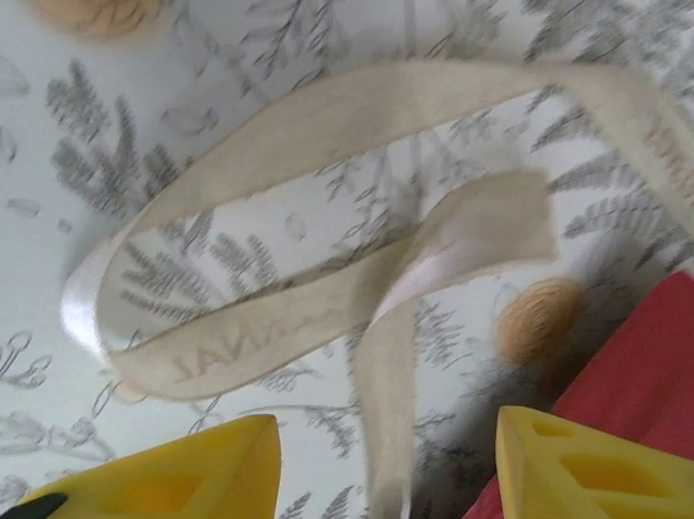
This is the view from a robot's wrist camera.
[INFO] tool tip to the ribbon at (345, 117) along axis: 2.4 inches.
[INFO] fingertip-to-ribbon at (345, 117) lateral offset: 0.4 inches to the left.
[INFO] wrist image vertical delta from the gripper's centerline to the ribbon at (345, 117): 1.9 inches up.
